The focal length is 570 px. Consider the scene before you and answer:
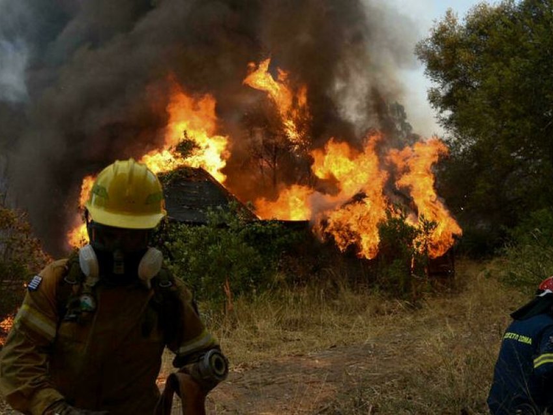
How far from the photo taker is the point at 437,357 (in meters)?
5.75

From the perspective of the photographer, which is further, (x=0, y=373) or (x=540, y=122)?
(x=540, y=122)

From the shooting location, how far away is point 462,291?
454 inches

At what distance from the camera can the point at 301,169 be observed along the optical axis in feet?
63.6

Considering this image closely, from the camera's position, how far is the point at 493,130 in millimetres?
14883

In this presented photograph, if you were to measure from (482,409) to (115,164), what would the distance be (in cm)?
346

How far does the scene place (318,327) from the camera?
881 cm

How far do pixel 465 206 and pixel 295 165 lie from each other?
5834mm

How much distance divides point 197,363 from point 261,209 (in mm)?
13535

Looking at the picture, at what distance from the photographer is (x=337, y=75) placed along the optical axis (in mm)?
19031

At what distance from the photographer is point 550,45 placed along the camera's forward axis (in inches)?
483

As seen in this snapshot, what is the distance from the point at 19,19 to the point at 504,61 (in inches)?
716

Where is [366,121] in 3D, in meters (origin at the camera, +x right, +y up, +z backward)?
(2.89, 2.74, -18.11)

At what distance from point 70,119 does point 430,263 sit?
12.6 m

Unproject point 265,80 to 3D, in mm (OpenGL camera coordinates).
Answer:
(-385, 4283, -19141)

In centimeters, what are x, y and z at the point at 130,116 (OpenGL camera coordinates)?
(-469, 291, -1816)

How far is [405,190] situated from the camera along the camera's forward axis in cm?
1298

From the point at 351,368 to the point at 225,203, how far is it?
318 inches

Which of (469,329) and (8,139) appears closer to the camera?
(469,329)

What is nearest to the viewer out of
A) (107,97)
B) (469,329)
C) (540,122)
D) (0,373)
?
(0,373)

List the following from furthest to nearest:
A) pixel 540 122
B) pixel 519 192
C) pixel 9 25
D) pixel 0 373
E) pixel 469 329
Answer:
pixel 9 25, pixel 519 192, pixel 540 122, pixel 469 329, pixel 0 373

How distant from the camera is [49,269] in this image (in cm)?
231

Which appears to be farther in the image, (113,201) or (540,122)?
(540,122)
